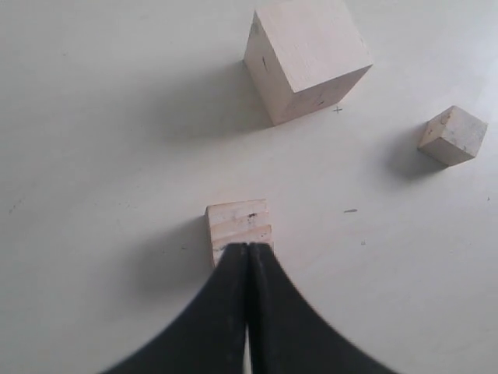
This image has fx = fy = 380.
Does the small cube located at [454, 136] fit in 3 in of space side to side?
Yes.

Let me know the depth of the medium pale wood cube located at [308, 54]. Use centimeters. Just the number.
32.0

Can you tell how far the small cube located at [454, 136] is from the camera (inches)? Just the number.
14.4

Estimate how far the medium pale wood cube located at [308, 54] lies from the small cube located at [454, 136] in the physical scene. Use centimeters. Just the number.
16.4

